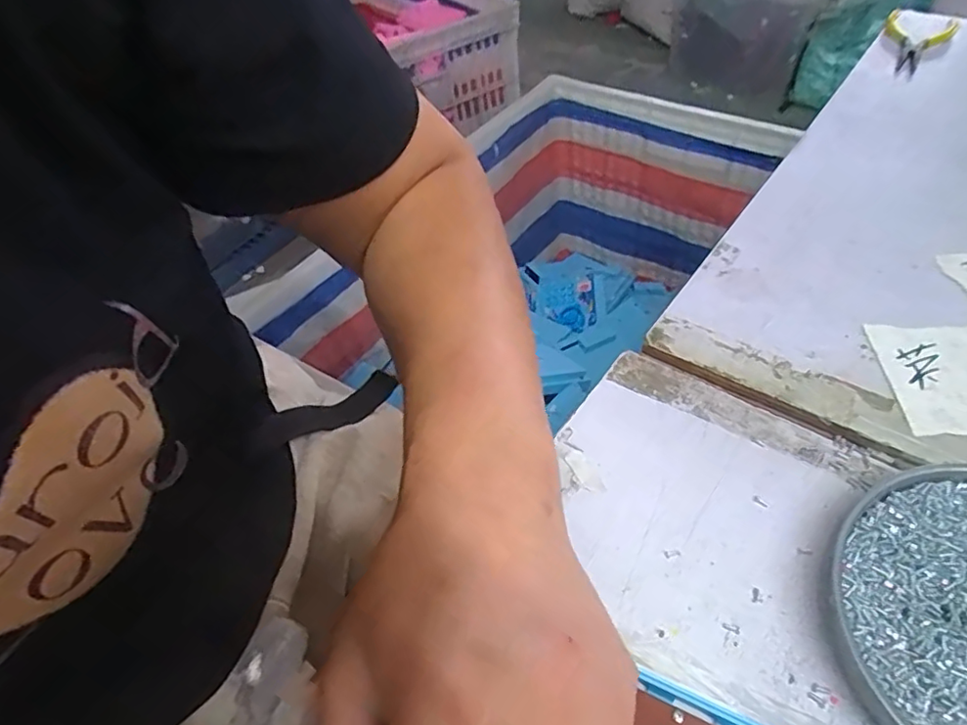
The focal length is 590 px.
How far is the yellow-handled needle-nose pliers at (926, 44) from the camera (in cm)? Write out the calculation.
Opposite edges: (882, 29), (959, 29)
Physical size across the line of sight ≈ 7.5 cm
Size in the image = 959 − 882 = 77 px
Depth = focal length × physical size ÷ size in the image = 590 × 7.5 ÷ 77 = 57.5 cm
